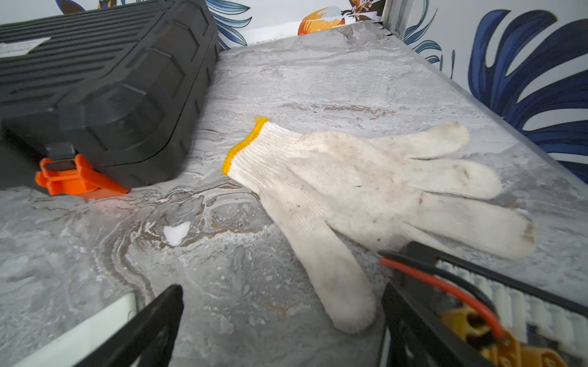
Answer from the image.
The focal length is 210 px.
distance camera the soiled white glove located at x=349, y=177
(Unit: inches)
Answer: From where the picture was taken, the soiled white glove located at x=349, y=177 is about 6.6 inches away.
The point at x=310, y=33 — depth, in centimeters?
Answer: The point at x=310, y=33 has a depth from the camera of 36.8 centimeters.
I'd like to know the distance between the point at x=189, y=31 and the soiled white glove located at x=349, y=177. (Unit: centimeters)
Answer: The vector from the point at x=189, y=31 to the soiled white glove located at x=349, y=177 has a length of 23.6 centimeters.
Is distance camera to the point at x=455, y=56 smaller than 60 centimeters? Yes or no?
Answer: yes
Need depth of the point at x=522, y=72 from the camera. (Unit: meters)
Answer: The distance between the lens and the point at x=522, y=72 is 0.216 meters.
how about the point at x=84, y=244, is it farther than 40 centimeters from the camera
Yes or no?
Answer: no
